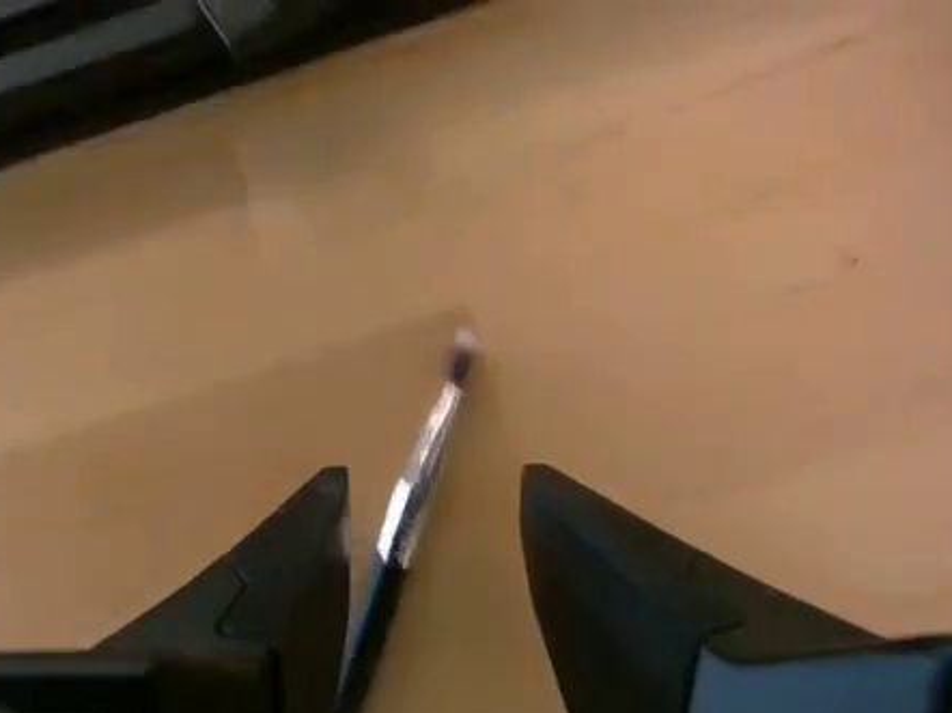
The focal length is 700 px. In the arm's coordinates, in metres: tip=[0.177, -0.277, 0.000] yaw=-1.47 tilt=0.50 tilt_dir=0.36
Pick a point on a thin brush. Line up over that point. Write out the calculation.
Thin brush: pixel (418, 479)
Where the gripper would land: (453, 499)
Error right in the picture ≈ -0.006 m
Error up in the picture ≈ 0.004 m
Picture right, in the arm's axes = (cos(yaw), sin(yaw)) = (cos(-1.47), sin(-1.47)) = (0.101, -0.995)
Picture up, in the arm's axes = (-sin(yaw), cos(yaw)) = (0.995, 0.101)
Move = error right × picture right + error up × picture up = -0.006 × (0.101, -0.995) + 0.004 × (0.995, 0.101) = (0.003, 0.006) m
New position = tip + move = (0.177, -0.277) + (0.003, 0.006) = (0.180, -0.271) m
Distance to move = √(0.003² + 0.006²) = 0.007 m
Lined up before moving (within 0.02 m)? 0.007 < 0.02, so yes
